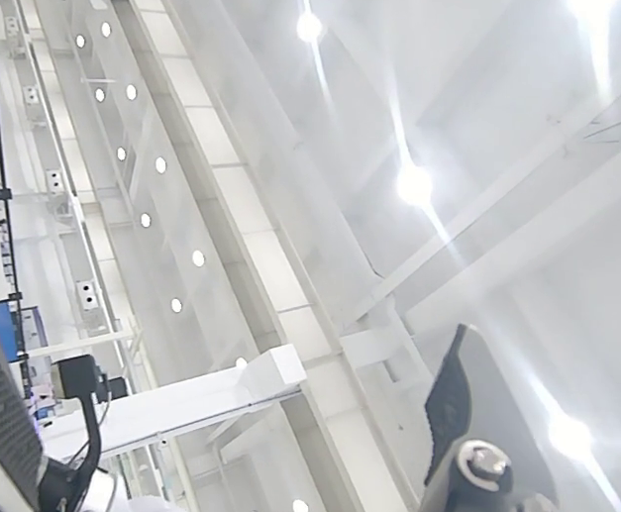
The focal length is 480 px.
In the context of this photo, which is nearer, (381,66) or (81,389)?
(81,389)

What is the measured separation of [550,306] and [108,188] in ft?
32.273

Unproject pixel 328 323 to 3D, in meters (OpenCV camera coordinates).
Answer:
(0.328, 1.223, 8.733)

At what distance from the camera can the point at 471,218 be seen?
636.8 centimetres

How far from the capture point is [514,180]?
589.0cm

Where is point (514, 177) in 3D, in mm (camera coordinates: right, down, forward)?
(2259, -862, 5883)

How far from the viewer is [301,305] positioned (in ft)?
28.958

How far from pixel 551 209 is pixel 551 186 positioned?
0.283m

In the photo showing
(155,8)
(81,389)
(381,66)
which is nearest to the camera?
(81,389)

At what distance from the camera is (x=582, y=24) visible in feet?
16.965

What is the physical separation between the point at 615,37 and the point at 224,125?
6700 millimetres

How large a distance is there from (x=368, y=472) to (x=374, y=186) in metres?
4.625

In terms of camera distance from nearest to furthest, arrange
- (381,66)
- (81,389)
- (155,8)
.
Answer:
(81,389) < (381,66) < (155,8)

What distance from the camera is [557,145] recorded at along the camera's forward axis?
549.0 centimetres

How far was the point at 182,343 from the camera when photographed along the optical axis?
1073.6cm

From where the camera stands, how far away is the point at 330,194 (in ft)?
27.373

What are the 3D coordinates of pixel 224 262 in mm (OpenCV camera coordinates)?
(-1740, 132, 9672)

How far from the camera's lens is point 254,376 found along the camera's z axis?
26.560 feet

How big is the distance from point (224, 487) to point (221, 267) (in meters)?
4.669

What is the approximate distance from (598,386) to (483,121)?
325.2 cm

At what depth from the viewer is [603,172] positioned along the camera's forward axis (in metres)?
5.155

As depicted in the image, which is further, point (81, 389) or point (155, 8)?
point (155, 8)

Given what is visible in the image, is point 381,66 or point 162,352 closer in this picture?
point 381,66
